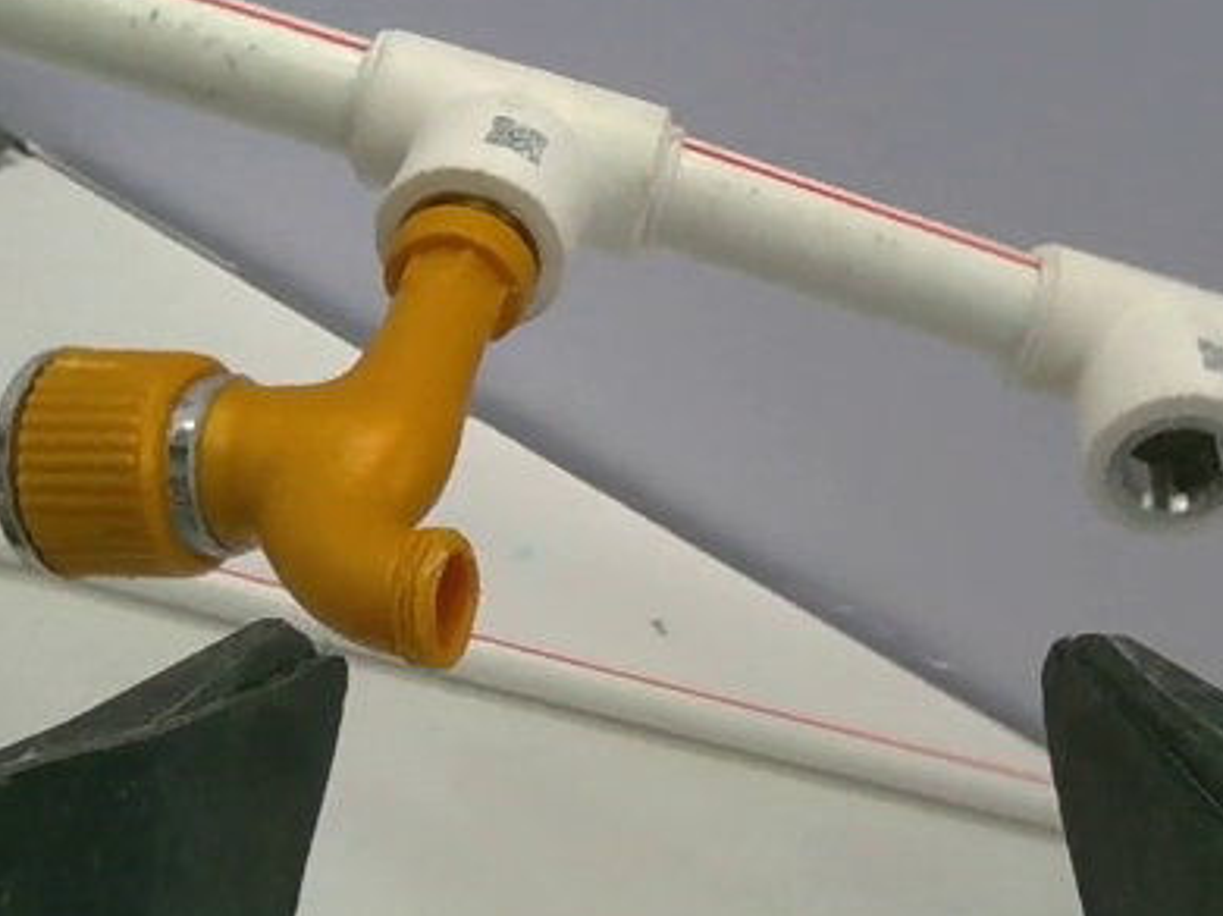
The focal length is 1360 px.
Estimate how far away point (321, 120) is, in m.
0.274
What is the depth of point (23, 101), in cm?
87.2
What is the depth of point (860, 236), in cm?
28.3
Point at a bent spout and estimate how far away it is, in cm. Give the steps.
Position in the image: (170, 465)
Endpoints: (39, 360), (458, 435)
Size in the image = sqrt((458 - 39)^2 + (435 - 360)^2) = 426 px
Actual size ≈ 6.5 cm
Distance = focal length * actual size / size in the image = 1360 * 6.5 / 426 = 20.8 cm
